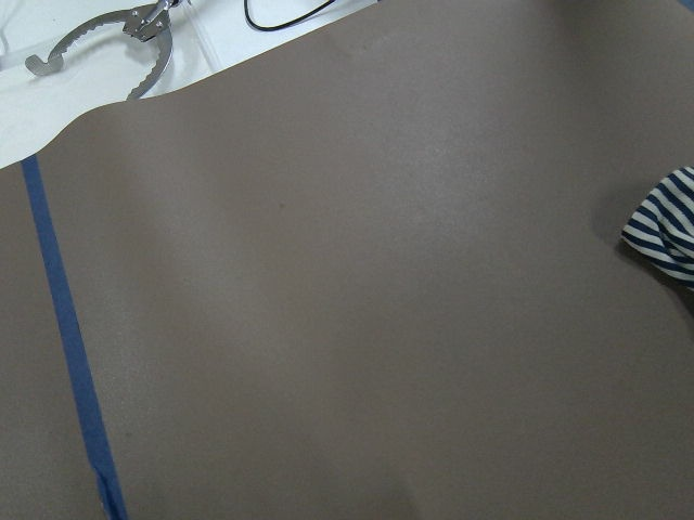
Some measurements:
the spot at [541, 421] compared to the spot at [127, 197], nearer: the spot at [541, 421]
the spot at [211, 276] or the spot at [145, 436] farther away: the spot at [211, 276]
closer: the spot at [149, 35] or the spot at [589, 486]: the spot at [589, 486]
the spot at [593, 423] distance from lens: 20.2 cm
